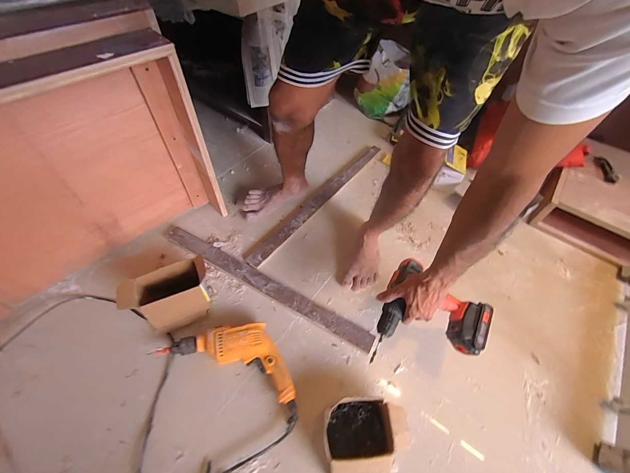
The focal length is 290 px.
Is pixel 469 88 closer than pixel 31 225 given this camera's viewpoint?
Yes

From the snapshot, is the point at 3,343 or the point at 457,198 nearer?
the point at 3,343

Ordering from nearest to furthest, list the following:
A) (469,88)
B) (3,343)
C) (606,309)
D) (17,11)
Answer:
(469,88)
(17,11)
(3,343)
(606,309)

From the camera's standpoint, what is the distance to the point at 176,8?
89.1cm

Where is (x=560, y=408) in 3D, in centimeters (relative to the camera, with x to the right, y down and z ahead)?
(59.4, 41.4, 69.5)

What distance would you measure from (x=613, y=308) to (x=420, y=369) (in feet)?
2.088

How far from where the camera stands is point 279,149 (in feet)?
2.428

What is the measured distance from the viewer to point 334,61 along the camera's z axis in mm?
510

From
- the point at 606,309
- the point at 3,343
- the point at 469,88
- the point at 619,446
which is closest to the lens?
the point at 469,88

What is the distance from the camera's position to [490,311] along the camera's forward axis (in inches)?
24.75

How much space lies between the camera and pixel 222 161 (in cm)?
128.3

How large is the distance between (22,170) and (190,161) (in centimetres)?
36.6

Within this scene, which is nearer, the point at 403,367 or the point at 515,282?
the point at 403,367

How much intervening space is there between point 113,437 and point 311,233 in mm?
714

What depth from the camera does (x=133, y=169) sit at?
0.787 m

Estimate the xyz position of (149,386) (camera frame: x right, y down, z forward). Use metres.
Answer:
(-0.395, 0.358, 0.690)

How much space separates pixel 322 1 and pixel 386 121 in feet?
3.245

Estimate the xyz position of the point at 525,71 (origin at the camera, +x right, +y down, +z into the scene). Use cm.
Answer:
(19.2, -15.0, 25.7)

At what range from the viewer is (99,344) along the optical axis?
73.9 cm

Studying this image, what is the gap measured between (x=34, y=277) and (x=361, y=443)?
92.1cm

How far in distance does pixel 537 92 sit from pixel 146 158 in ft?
2.834

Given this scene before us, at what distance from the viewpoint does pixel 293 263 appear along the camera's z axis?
91.0 centimetres

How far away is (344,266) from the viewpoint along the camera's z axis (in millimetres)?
905
